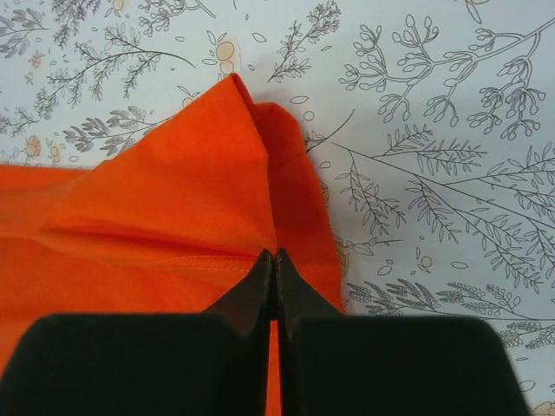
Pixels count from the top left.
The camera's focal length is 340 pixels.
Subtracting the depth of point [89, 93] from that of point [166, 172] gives -0.07 m.
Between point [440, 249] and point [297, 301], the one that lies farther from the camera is point [440, 249].
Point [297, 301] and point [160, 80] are 0.20 m apart.
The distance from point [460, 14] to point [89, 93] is 0.25 m.
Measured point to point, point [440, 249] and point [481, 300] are 0.03 m apart.
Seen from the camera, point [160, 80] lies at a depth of 0.23 m.
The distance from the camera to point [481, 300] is 0.18 m.
